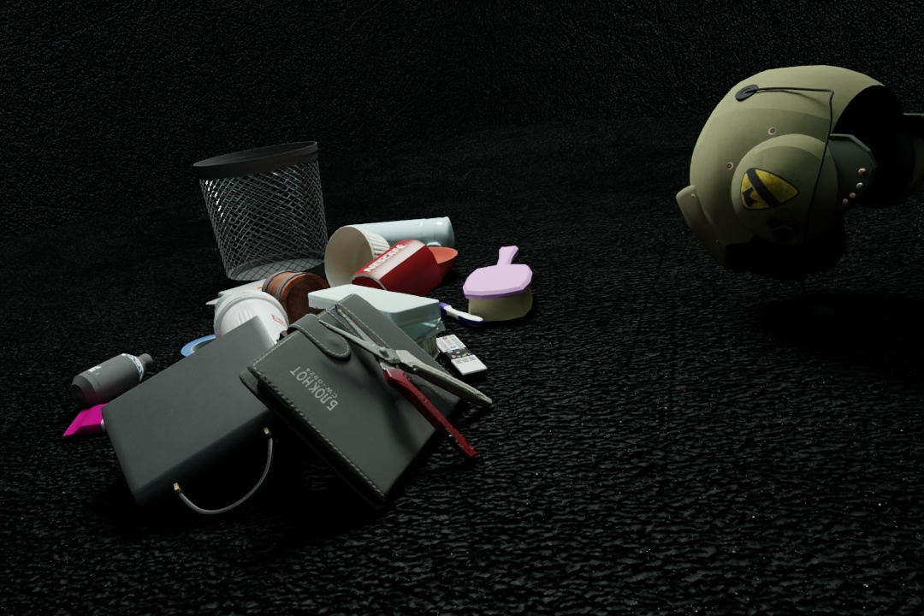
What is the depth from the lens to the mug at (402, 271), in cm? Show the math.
Edges: (358, 269), (440, 283)
Actual size across the view ~ 11.7 cm
Size in the image = sqrt((440 - 358)**2 + (283 - 269)**2) = 83 px
Focal length ~ 790 px
Depth = focal length * actual size / size in the image = 790 * 11.7 / 83 = 111.4 cm
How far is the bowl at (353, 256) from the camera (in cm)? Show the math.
Edges: (328, 283), (380, 235)
Actual size across the view ~ 11.2 cm
Size in the image = sqrt((380 - 328)**2 + (283 - 235)**2) = 71 px
Depth = focal length * actual size / size in the image = 790 * 11.2 / 71 = 124.6 cm
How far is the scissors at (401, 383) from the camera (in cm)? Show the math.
Edges: (321, 320), (474, 456)
Actual size across the view ~ 19.2 cm
Size in the image = sqrt((474 - 321)**2 + (456 - 320)**2) = 205 px
Depth = focal length * actual size / size in the image = 790 * 19.2 / 205 = 74.0 cm
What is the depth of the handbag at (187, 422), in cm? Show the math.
Edges: (111, 444), (271, 347)
Actual size across the view ~ 16.8 cm
Size in the image = sqrt((271 - 111)**2 + (444 - 347)**2) = 187 px
Depth = focal length * actual size / size in the image = 790 * 16.8 / 187 = 71.0 cm
